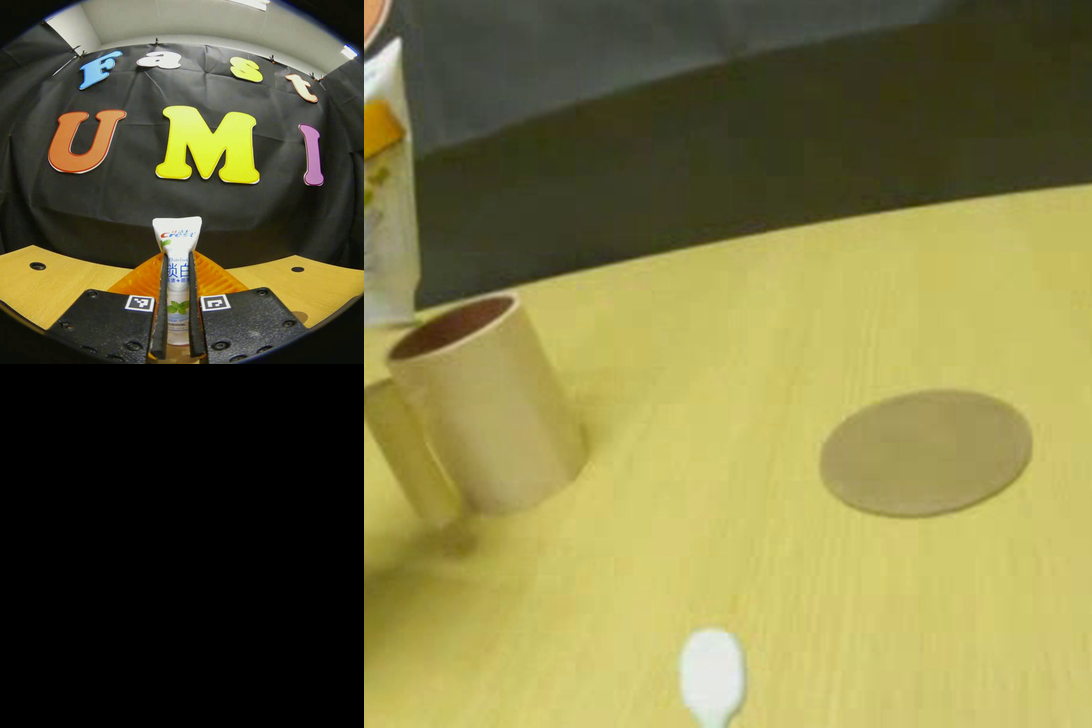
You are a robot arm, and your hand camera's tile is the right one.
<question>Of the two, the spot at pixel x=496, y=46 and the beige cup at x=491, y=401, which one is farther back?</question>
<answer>the spot at pixel x=496, y=46</answer>
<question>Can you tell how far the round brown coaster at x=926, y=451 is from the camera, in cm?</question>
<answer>~33.5 cm</answer>
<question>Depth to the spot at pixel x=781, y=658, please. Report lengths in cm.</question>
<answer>~24.5 cm</answer>
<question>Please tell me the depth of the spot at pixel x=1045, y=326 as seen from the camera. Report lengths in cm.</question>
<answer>~41.5 cm</answer>
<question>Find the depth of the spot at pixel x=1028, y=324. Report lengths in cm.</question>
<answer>~42.1 cm</answer>
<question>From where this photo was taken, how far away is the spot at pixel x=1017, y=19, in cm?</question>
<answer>~55.8 cm</answer>
